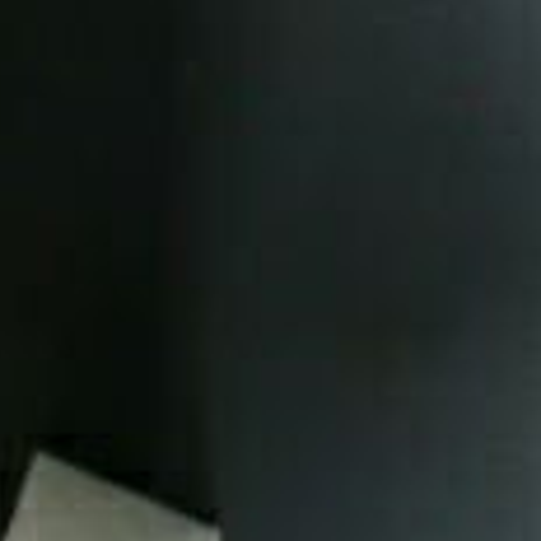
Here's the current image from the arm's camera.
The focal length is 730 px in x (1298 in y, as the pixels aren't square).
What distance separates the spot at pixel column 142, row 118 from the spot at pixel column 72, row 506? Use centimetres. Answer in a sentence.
My estimate is 3.9 centimeters.
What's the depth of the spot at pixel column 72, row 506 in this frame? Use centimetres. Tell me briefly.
Looks like 12.6 centimeters.
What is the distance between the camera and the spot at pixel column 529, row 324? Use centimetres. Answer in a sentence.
It's about 12.7 centimeters away.
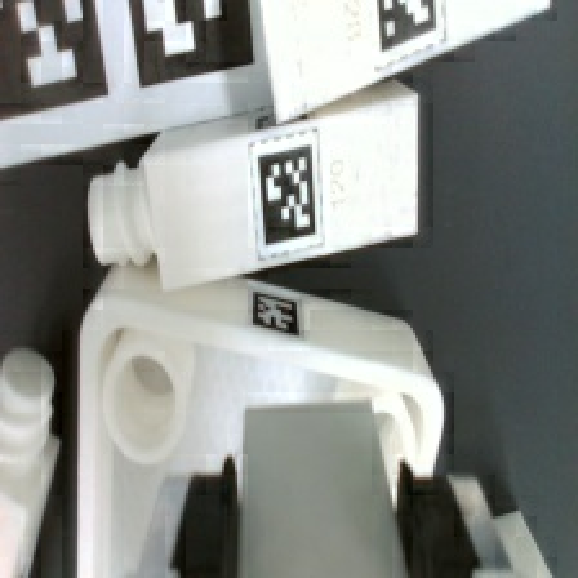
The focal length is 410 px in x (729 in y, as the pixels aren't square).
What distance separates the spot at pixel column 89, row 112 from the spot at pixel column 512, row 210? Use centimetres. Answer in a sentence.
My estimate is 19.4 centimeters.
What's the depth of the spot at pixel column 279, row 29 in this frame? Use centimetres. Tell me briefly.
Looks like 14.4 centimeters.
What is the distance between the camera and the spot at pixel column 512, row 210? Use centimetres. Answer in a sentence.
It's about 19.6 centimeters away.
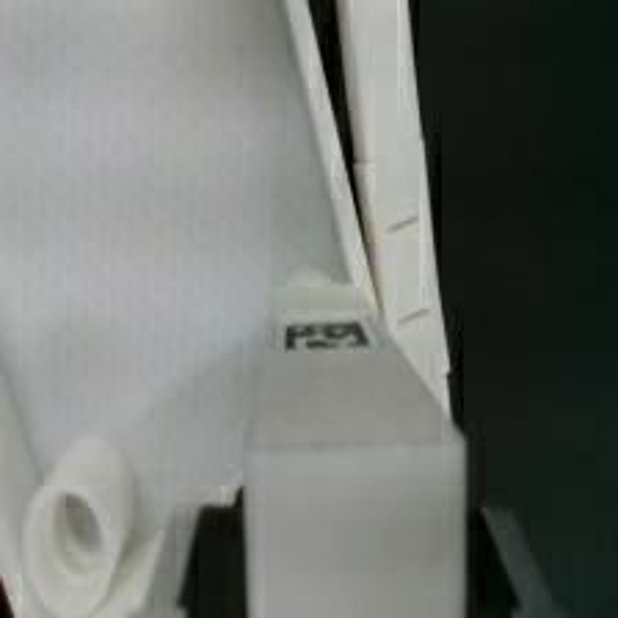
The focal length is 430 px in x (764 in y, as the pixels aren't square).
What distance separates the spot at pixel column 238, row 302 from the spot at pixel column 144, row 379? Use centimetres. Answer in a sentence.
My estimate is 4.4 centimeters.
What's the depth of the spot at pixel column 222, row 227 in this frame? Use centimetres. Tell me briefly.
Looks like 18.1 centimeters.
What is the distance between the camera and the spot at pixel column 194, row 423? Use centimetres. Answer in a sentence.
It's about 18.9 centimeters away.
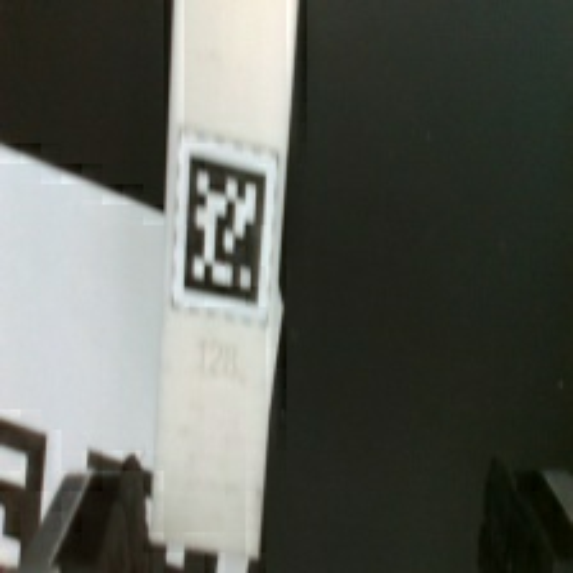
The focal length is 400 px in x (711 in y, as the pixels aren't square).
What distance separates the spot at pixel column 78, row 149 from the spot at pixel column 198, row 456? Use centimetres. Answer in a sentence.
My estimate is 7.1 centimeters.
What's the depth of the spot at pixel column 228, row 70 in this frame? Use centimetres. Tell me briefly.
Looks like 10.4 centimeters.
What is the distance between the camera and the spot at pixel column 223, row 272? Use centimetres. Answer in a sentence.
It's about 10.9 centimeters away.
